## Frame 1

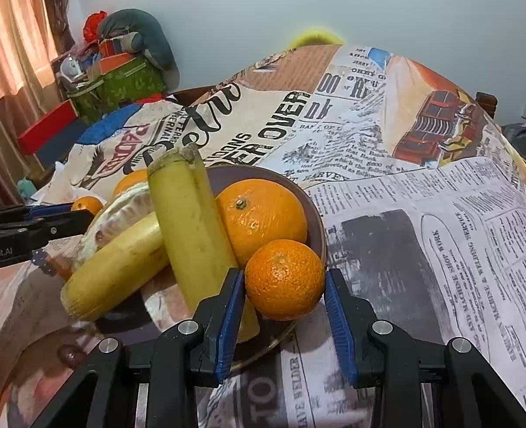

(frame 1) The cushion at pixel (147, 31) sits 47.4 inches from the camera.
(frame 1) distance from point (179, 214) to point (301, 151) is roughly 8.5 inches
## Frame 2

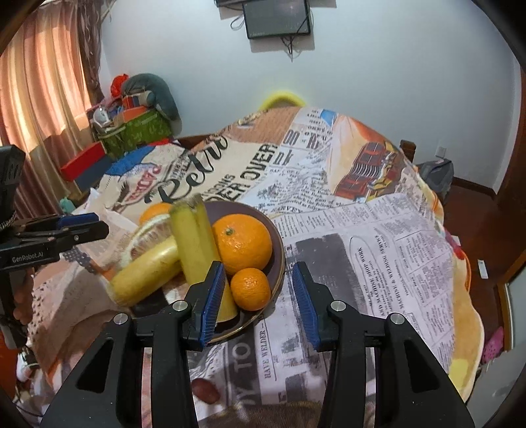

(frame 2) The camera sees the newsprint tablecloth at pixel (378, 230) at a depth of 9.0 inches.
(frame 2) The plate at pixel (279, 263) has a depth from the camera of 7.9 inches.
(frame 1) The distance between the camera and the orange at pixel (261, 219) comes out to 6.1 inches.
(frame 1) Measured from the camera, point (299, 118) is 15.1 inches away.
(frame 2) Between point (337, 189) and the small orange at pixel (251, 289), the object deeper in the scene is point (337, 189).
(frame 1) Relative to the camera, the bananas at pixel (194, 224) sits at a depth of 5.1 inches.
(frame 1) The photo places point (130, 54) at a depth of 50.1 inches.
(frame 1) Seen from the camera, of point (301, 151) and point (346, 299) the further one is point (301, 151).
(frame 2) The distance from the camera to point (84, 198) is 30.4 inches.
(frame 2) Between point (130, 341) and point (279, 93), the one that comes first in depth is point (130, 341).
